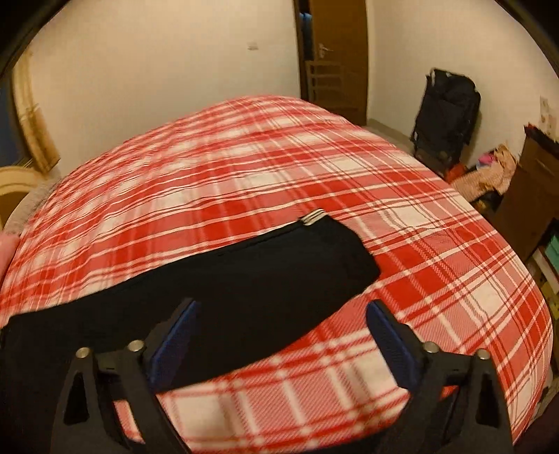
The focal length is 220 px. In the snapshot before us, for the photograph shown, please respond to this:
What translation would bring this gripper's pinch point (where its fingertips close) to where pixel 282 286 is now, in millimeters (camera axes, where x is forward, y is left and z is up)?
(89, 0, -11)

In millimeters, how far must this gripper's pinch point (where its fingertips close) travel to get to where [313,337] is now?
78

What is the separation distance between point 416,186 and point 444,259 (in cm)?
17.3

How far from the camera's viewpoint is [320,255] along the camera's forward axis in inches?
9.39

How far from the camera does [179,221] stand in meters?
0.310

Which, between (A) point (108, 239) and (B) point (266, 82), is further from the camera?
(B) point (266, 82)

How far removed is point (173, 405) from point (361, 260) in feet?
0.805

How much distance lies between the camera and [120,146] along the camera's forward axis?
0.845 m

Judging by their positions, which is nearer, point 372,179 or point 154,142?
point 372,179

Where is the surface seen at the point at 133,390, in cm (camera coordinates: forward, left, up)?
(4.1, 4.5, -4.6)

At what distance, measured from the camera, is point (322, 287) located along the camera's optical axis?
0.211m

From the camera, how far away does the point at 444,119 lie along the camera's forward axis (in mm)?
1115

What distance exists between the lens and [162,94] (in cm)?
139.3

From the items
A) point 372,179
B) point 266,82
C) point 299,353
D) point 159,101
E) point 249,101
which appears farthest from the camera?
point 266,82

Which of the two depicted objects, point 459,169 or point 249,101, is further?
point 459,169

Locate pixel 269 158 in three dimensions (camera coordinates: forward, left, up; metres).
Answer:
(0.427, 0.025, 0.171)

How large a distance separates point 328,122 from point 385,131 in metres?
2.044

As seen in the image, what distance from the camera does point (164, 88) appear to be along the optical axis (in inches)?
53.41

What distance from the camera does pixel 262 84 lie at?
167.8 centimetres

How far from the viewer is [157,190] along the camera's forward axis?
38.3 cm

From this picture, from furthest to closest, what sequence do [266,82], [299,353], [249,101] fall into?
1. [266,82]
2. [249,101]
3. [299,353]

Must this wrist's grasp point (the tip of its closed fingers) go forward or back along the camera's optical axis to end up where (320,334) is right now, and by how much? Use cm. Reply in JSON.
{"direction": "forward", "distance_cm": 5.2}

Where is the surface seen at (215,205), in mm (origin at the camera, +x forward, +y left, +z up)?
(328, 105, 55)

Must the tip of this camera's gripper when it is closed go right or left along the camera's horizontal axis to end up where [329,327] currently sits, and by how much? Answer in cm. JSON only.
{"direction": "right", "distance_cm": 4.3}

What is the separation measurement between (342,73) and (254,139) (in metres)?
1.833

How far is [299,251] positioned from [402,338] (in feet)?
0.587

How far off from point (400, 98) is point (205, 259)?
8.103 feet
